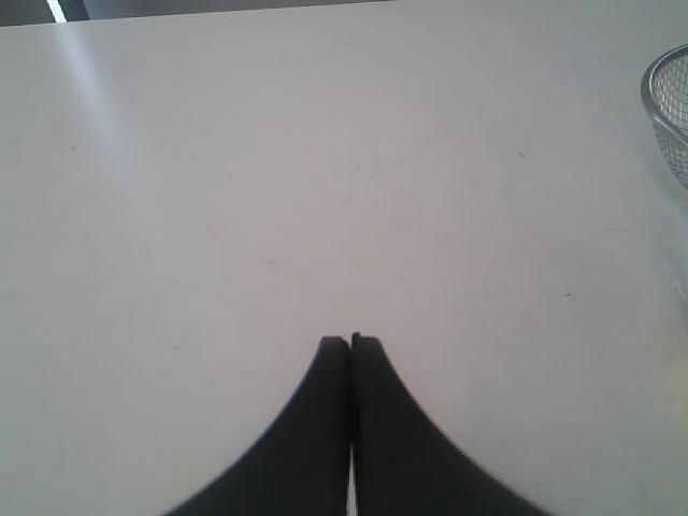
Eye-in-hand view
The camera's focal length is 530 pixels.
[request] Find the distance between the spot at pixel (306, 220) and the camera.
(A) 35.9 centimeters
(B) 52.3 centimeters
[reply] A
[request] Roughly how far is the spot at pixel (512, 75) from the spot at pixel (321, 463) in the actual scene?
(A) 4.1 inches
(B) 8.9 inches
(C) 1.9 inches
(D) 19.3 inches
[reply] D
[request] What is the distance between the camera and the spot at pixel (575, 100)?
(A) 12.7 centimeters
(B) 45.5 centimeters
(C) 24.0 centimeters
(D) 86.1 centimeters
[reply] B
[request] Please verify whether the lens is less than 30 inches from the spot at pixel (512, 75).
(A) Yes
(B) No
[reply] A
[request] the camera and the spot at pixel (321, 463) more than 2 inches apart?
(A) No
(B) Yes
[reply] B
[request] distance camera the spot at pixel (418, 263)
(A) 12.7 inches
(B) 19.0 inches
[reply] A
